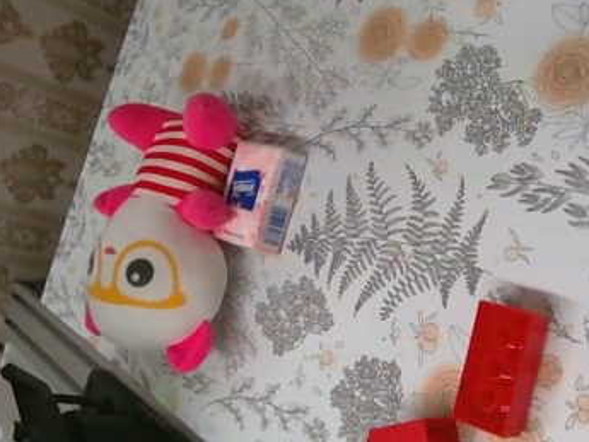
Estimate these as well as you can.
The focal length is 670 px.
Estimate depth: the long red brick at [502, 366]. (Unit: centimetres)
32.5 centimetres
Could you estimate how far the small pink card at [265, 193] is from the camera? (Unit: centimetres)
47.0 centimetres
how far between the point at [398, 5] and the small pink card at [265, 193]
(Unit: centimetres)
15.8 centimetres
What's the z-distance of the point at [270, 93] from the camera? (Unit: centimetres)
53.2 centimetres
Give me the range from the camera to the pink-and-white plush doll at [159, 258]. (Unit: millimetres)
475 millimetres
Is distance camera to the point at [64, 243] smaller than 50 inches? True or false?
True
